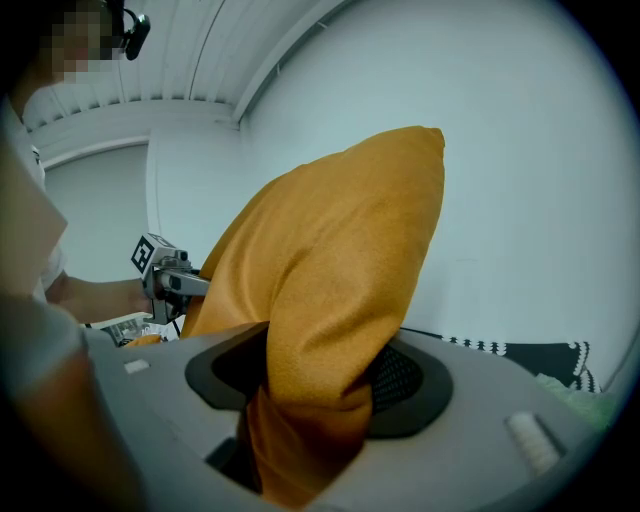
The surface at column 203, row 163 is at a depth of 1.31 meters.
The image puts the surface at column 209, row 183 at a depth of 1.37 meters.
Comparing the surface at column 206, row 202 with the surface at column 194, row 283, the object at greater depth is the surface at column 206, row 202.
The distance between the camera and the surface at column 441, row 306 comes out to 0.61 meters.
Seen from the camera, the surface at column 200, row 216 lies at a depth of 1.32 meters.
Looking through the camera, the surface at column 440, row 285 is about 0.61 meters away.
